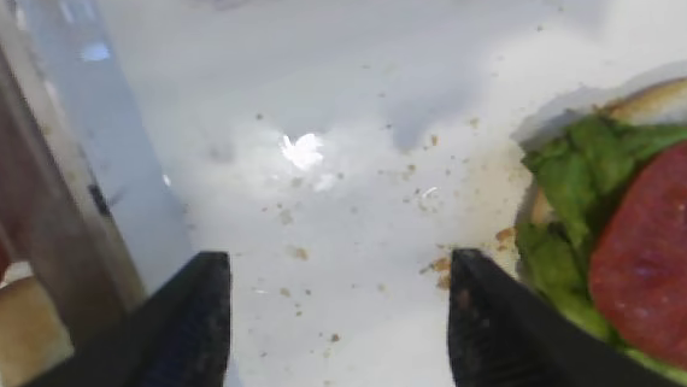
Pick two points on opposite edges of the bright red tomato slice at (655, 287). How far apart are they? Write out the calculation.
Real size ≈ 5.6 cm
Edges: (655, 159), (655, 357)
Size in pixels = 357 - 159 = 198 px
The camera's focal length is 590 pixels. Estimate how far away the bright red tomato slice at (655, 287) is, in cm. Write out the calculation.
Distance = focal length · real size / size in pixels = 590 · 5.6 / 198 = 16.7 cm
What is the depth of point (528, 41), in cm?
16.3
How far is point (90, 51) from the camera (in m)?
0.153
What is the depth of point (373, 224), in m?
0.180
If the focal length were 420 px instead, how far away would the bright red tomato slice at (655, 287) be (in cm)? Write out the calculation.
Distance = focal length · real size / size in pixels = 420 · 5.6 / 198 = 11.9 cm
